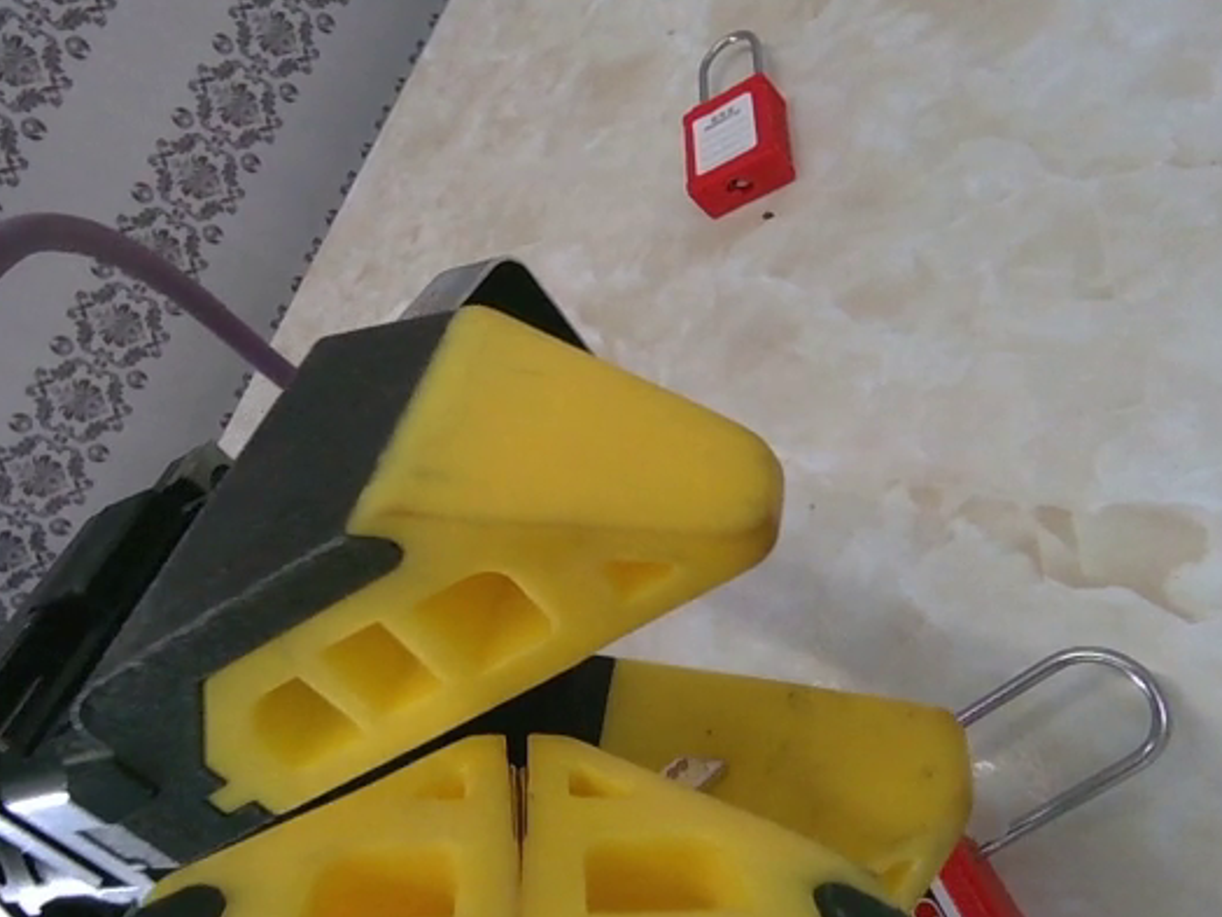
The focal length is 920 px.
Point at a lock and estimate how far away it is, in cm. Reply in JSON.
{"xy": [735, 138], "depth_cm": 36.4}
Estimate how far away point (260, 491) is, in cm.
9.8
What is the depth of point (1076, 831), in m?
0.221
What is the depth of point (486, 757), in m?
0.085
